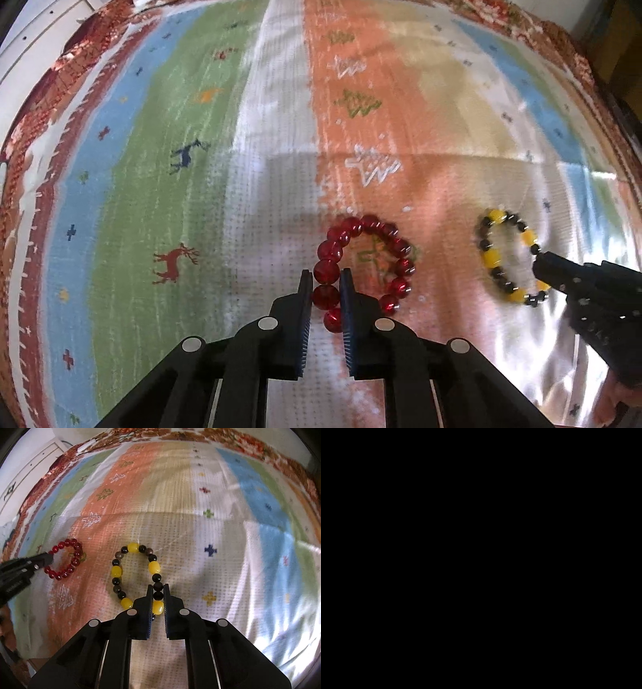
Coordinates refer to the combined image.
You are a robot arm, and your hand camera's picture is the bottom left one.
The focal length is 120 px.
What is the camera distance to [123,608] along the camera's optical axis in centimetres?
12.2

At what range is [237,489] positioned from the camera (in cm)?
18.0

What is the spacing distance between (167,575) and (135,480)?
0.201m

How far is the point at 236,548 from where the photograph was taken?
136mm

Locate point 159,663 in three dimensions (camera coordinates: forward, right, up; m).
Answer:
(0.099, 0.000, -0.112)

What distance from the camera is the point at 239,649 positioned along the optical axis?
0.039 metres

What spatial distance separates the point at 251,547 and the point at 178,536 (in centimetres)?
10.3

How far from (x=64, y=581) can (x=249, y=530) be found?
0.287m

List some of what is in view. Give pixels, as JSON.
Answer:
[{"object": "yellow-black bracelet", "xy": [136, 576]}]

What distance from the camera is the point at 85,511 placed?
7.66 inches

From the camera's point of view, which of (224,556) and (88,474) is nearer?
(224,556)

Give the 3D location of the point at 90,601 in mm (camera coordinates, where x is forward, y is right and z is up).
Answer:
(132, -89, -53)

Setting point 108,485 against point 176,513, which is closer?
point 176,513

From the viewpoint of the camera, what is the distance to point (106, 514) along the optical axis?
0.181 m

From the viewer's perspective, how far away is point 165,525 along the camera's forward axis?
0.519 feet

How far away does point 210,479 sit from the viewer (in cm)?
19.2

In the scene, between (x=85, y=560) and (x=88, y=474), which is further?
(x=88, y=474)

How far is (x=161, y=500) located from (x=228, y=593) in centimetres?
16.1
